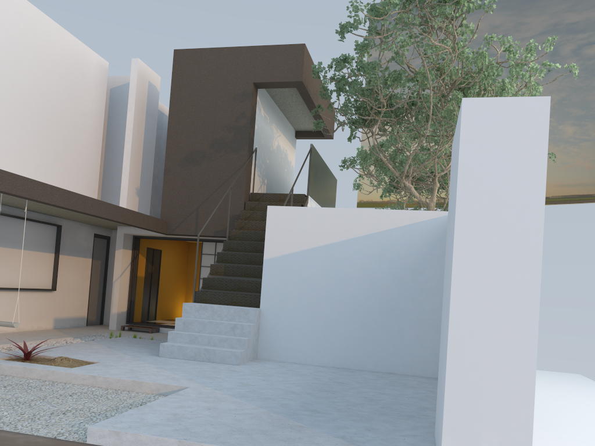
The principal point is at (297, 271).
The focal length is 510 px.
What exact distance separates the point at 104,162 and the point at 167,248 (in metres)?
2.45

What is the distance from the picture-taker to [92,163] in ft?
35.9

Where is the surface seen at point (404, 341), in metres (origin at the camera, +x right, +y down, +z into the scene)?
(1.46, 0.96, 6.98)

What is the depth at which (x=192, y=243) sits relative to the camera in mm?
13870

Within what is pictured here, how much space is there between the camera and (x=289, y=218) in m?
7.45

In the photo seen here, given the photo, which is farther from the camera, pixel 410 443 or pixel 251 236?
pixel 251 236

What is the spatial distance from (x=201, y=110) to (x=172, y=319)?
5.42 m

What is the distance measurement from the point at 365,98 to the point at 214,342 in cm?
471

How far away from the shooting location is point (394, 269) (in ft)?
23.2

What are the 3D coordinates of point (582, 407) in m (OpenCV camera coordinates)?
(5.29, 2.52, 9.52)

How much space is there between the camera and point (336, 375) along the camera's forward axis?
6463mm

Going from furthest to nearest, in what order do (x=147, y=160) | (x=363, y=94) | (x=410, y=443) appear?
1. (x=147, y=160)
2. (x=363, y=94)
3. (x=410, y=443)

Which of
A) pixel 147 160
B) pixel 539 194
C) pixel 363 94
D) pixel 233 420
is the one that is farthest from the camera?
pixel 147 160

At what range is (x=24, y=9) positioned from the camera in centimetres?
889

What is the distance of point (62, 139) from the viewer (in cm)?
1001

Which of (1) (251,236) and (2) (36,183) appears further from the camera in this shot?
(1) (251,236)

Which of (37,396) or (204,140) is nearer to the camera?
(37,396)

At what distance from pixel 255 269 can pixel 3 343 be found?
3.89m

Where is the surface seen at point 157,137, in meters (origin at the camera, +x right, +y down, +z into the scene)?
(-3.69, -3.53, 13.49)

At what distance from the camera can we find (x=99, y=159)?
1118 centimetres

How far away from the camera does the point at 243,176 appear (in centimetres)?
992

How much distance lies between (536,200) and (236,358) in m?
4.63

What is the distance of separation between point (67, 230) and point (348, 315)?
6.35 m
